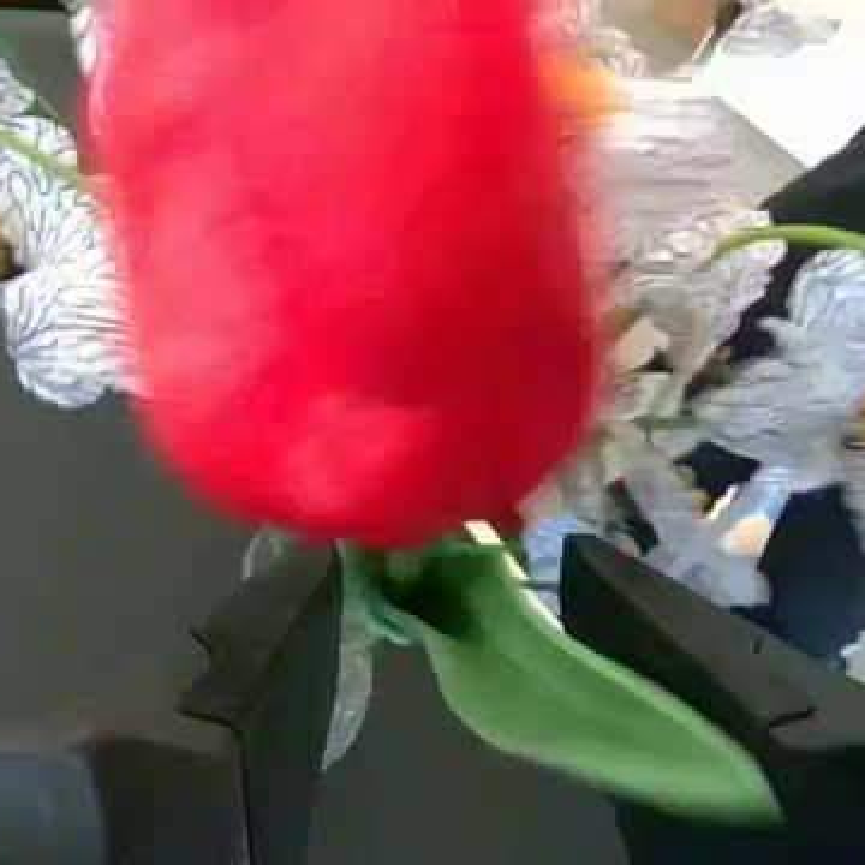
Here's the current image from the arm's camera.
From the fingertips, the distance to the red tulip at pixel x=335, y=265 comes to 54 mm.
